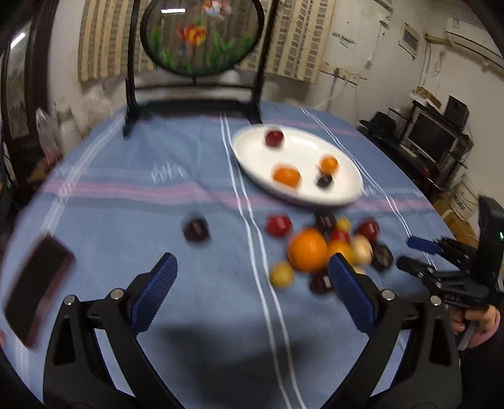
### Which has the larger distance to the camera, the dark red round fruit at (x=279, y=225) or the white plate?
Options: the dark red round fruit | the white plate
the white plate

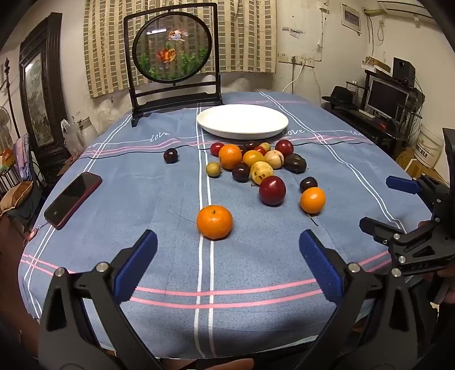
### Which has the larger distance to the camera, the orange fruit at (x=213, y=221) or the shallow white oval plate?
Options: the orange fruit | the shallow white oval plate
the shallow white oval plate

